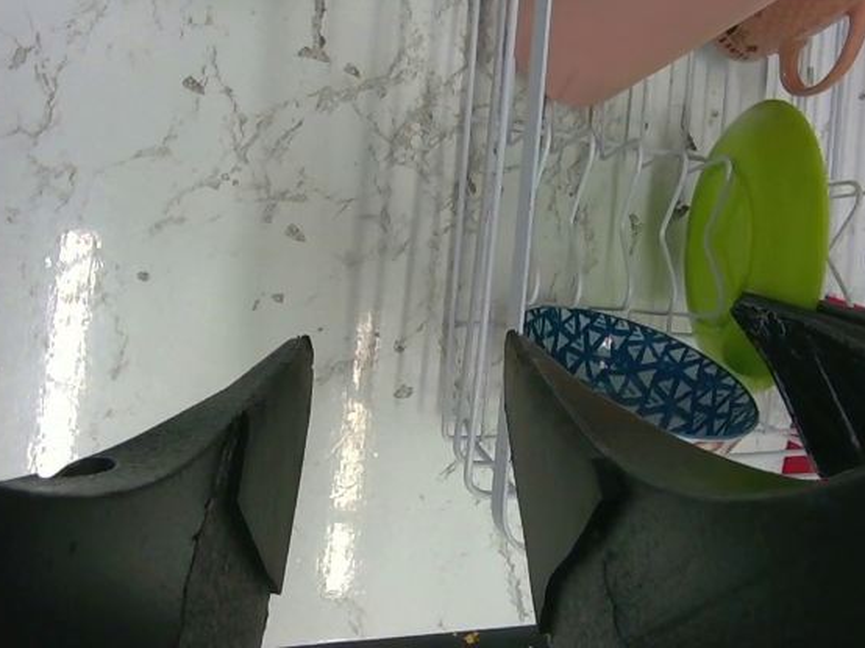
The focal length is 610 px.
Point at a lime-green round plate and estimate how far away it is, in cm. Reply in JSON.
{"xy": [767, 238], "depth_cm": 26.8}
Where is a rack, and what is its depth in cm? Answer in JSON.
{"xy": [572, 195], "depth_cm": 36.8}
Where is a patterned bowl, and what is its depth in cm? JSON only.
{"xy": [656, 375], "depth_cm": 33.0}
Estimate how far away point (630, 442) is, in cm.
8.3
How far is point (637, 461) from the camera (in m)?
0.076
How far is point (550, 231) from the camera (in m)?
0.364
